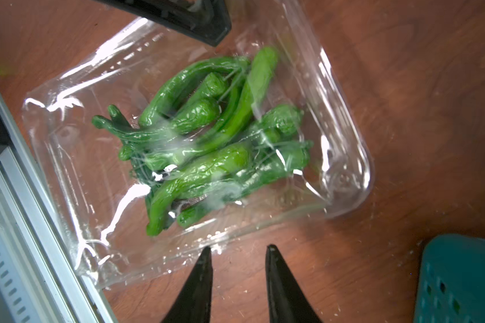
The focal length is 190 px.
the teal basket at (472, 288) offset above or below gripper aim (wrist camera): down 0.007 m
the teal basket at (472, 288) observed depth: 0.090 m
left or right the teal basket at (472, 288): right
